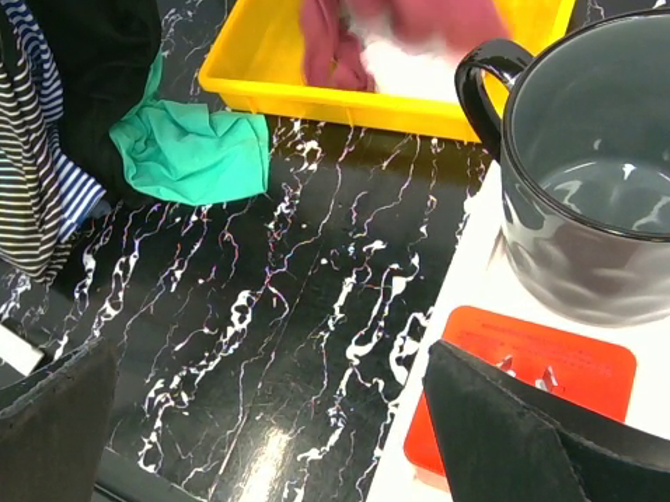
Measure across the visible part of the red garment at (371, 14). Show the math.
Real size ≈ 20.8 cm
Endpoints: (302, 14), (498, 14)
Size in pixels = 498 - 302 = 196 px
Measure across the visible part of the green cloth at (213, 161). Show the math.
Real size ≈ 17.9 cm
Endpoints: (130, 112), (264, 191)
Size in pixels = √((264 - 130)² + (191 - 112)²) = 156 px
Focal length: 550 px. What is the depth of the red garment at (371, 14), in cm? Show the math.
Depth = focal length × real size / size in pixels = 550 × 20.8 / 196 = 58.4 cm
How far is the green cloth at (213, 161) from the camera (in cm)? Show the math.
Depth = focal length × real size / size in pixels = 550 × 17.9 / 156 = 63.1 cm
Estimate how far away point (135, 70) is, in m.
0.606
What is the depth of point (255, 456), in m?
0.502
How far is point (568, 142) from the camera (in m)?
0.221
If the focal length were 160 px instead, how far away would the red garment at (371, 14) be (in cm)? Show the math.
Depth = focal length × real size / size in pixels = 160 × 20.8 / 196 = 17.0 cm
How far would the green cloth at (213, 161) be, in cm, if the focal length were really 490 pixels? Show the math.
Depth = focal length × real size / size in pixels = 490 × 17.9 / 156 = 56.2 cm
